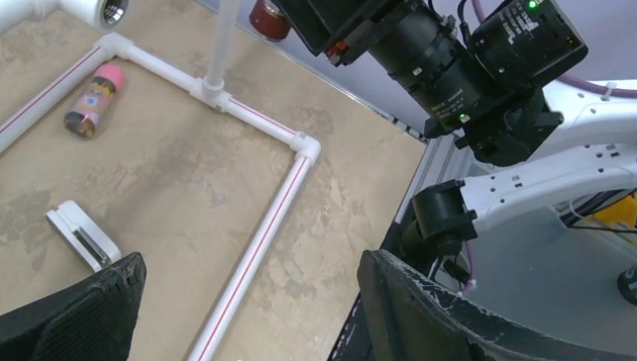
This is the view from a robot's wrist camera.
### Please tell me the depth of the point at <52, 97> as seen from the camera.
62.3cm

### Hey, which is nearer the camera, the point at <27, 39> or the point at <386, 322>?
the point at <386, 322>

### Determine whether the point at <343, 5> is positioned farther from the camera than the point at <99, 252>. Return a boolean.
false

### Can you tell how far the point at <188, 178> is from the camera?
63.3cm

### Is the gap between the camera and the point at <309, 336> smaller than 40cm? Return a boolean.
false

